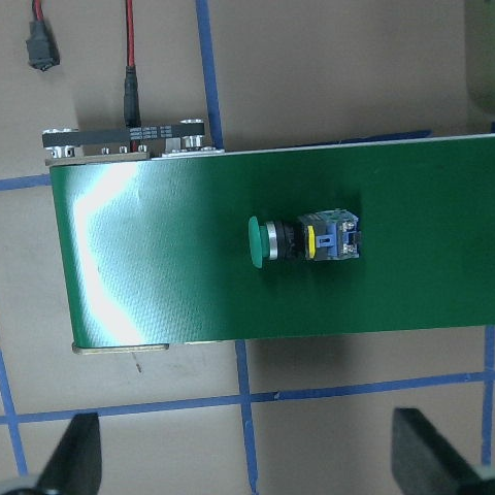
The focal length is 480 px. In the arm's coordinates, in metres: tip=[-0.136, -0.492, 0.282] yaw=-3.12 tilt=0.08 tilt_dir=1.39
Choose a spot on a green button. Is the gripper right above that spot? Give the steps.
Green button: pixel (301, 236)
Spot straight below the gripper: (226, 270)
Offset right in the picture: about 0.053 m
Offset up in the picture: about 0.030 m
Picture right, in the arm's axes = (cos(yaw), sin(yaw)) = (cos(-3.12), sin(-3.12)) = (-1.000, -0.022)
Picture up, in the arm's axes = (-sin(yaw), cos(yaw)) = (0.022, -1.000)
Move = offset right * picture right + offset up * picture up = 0.053 * (-1.000, -0.022) + 0.030 * (0.022, -1.000) = (-0.052, -0.031) m
New position = tip + move = (-0.136, -0.492) + (-0.052, -0.031) = (-0.188, -0.523) m
Distance to move = sqrt((-0.052)^2 + (-0.031)^2) = 0.061 m
Lined up (within 0.02 m)? 0.061 >= 0.02, so no
